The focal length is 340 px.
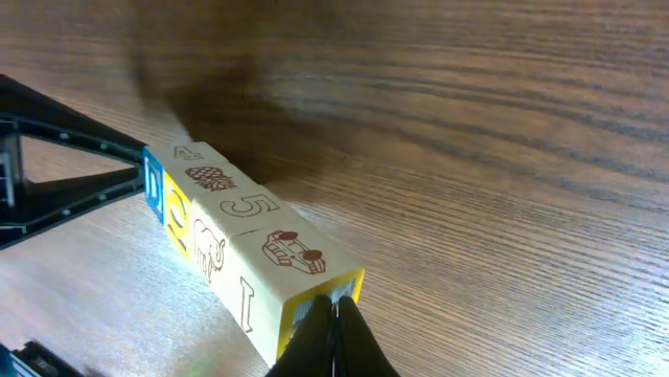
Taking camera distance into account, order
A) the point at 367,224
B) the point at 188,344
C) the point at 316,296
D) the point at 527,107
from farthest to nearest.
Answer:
the point at 188,344 > the point at 367,224 > the point at 527,107 > the point at 316,296

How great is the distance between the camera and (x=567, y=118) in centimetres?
10.7

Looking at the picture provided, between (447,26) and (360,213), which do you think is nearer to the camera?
(447,26)

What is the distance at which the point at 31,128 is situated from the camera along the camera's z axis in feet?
0.43

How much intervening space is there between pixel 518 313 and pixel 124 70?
23.3 cm

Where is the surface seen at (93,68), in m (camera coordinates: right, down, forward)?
(-0.146, -0.073, 0.206)

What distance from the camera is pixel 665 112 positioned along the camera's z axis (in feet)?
0.32

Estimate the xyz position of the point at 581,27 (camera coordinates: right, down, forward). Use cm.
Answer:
(7.4, -4.7, 9.9)

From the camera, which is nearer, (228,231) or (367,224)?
(228,231)

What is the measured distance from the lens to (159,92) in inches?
7.31

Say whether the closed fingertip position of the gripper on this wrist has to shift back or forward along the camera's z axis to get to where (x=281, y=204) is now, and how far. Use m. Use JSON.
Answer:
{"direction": "forward", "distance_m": 0.034}

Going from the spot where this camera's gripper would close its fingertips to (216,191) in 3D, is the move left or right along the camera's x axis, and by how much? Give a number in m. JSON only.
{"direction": "left", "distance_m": 0.044}

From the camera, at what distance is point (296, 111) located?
0.15 m

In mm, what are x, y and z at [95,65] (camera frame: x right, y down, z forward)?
(-143, -74, 204)

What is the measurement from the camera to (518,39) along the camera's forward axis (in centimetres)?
10.7

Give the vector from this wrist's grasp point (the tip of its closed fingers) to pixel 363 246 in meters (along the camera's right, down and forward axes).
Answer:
(0.015, -0.008, 0.060)

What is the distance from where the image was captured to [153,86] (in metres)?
0.19

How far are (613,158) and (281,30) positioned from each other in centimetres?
12.9

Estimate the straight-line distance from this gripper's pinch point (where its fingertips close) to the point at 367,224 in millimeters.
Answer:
61

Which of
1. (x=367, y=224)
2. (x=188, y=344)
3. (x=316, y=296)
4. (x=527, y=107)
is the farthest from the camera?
(x=188, y=344)

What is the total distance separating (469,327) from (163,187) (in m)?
0.14

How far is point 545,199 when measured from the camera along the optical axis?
0.382ft

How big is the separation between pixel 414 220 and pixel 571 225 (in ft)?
0.18

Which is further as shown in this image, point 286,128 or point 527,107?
point 286,128

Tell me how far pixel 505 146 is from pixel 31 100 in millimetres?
188

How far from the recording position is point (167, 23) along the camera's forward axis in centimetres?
16.9
